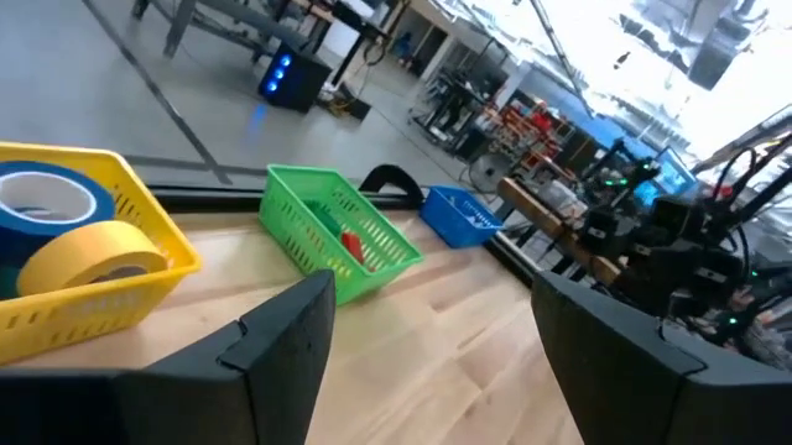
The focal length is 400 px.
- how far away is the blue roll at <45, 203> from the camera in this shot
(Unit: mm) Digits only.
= 219
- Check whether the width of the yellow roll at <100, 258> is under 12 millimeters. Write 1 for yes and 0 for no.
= 0
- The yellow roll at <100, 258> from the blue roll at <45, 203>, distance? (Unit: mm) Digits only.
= 62
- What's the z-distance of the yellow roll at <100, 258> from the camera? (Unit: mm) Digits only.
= 195
